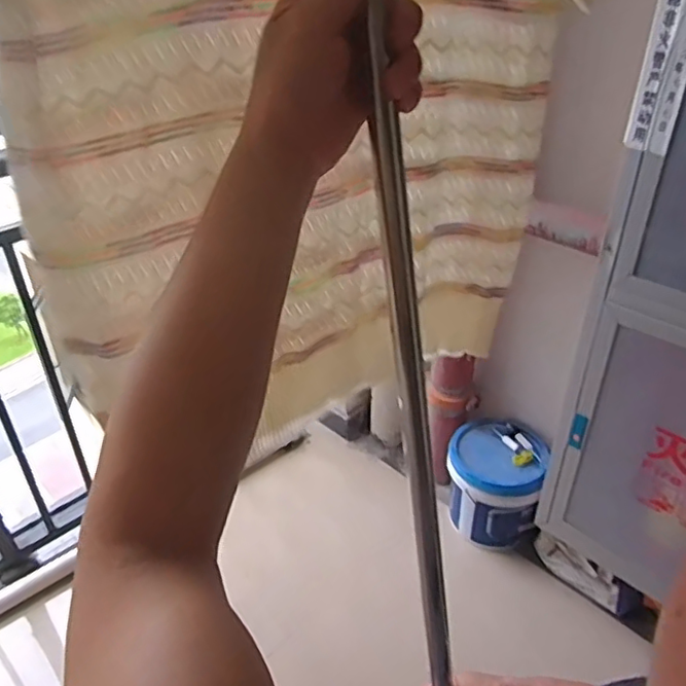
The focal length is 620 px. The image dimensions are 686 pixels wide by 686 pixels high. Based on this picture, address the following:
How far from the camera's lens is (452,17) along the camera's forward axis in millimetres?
417

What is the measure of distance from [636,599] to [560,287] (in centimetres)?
72.0

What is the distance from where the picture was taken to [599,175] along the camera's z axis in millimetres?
1219

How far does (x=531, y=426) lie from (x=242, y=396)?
1.41 metres

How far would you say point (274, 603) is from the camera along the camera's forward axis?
1.48 m

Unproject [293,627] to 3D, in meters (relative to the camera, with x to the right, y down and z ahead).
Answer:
(-0.119, 0.684, 1.470)

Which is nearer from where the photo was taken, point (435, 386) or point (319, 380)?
point (319, 380)

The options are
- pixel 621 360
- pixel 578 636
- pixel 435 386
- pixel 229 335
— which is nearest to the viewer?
pixel 229 335

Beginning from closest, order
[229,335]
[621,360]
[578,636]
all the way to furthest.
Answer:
[229,335] → [621,360] → [578,636]

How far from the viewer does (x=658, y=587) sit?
1.31 m

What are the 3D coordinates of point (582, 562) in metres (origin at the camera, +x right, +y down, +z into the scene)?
(0.571, 0.524, 1.486)

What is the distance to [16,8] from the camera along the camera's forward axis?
30.4 centimetres

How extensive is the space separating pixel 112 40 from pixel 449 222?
0.28 metres

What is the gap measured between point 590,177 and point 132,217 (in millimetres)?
1090

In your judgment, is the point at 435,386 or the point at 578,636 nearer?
the point at 578,636

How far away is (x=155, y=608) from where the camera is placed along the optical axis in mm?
238

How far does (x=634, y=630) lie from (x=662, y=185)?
3.377ft

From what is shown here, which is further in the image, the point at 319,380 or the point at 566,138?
the point at 566,138

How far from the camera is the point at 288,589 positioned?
1498 millimetres

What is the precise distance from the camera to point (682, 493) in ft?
3.79

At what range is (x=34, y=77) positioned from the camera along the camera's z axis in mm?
321

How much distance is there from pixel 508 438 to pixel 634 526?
381 mm

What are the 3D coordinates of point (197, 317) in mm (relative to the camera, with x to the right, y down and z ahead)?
(-70, -12, 295)
